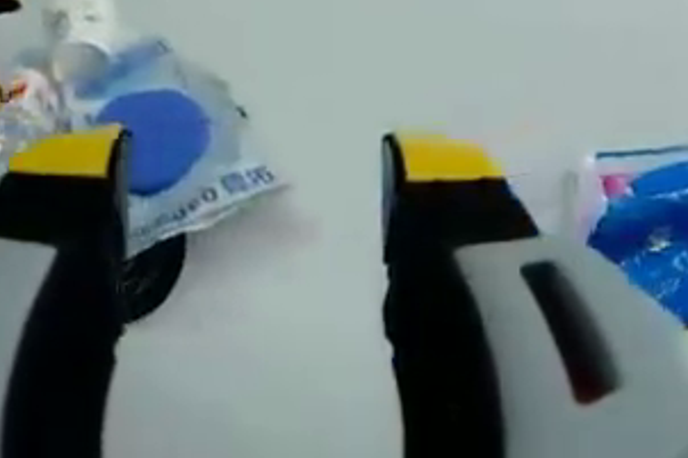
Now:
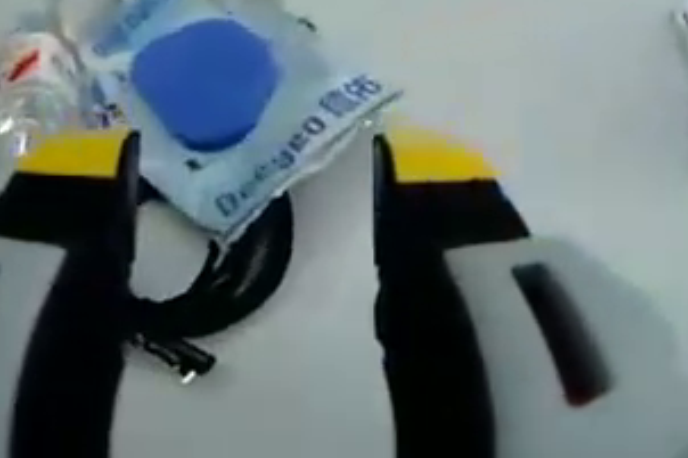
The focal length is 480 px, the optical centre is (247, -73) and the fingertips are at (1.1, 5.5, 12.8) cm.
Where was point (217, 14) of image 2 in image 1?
[176, 87]
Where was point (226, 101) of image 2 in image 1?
[159, 159]
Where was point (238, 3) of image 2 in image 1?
[195, 81]
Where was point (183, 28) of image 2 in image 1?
[147, 91]
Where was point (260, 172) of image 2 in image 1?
[161, 219]
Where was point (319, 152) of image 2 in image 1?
[207, 215]
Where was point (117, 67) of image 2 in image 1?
[89, 111]
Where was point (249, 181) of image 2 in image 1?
[151, 223]
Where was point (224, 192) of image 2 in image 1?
[136, 226]
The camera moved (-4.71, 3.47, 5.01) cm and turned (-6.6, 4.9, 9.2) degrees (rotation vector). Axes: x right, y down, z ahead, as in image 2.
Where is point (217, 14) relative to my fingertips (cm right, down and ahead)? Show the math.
Same point in image 1: (176, 87)
Lens distortion: small
Without the rotation = (176, 87) rotated by (6.6, -4.9, -9.2) degrees = (158, 42)
Shift in x = 158 - 217 = -59 px
Pixels from centre = 158 - 247 = -89 px
Depth = (focal length · move right - pixels from centre · move ahead) / shift = (480 · (-4.71) - (-89) · 5.01) / (-59) = (-2260.8 - (-445.89)) / (-59) = -1814.91 / (-59) = 30.8 cm
Right of the camera = (x - centre x) · depth / focal length = (217 - 247) · 30.8 / 480 = -1.9 cm
Down from the camera = (y - centre y) · depth / focal length = (14 - (-73)) · 30.8 / 480 = 5.6 cm
Offset = (right, down, depth) - fingertips = (-1.9, 5.6, 30.8) - (1.1, 5.5, 12.8) = (-3.0, 0.1, 18.0) cm
Between the fingers? no
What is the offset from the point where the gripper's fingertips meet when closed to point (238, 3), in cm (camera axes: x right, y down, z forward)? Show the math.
Same point in image 1: (195, 81)
Lens distortion: small
Without the rotation = (195, 81) rotated by (6.6, -4.9, -9.2) degrees = (176, 33)
Shift in x = 176 - 238 = -62 px
Pixels from centre = 176 - 247 = -71 px
Depth = (focal length · move right - pixels from centre · move ahead) / shift = (480 · (-4.71) - (-71) · 5.01) / (-62) = (-2260.8 - (-355.71)) / (-62) = -1905.09 / (-62) = 30.7 cm
Right of the camera = (x - centre x) · depth / focal length = (238 - 247) · 30.7 / 480 = -0.6 cm
Down from the camera = (y - centre y) · depth / focal length = (3 - (-73)) · 30.7 / 480 = 4.9 cm
Offset = (right, down, depth) - fingertips = (-0.6, 4.9, 30.7) - (1.1, 5.5, 12.8) = (-1.7, -0.6, 17.9) cm
Between the fingers? no
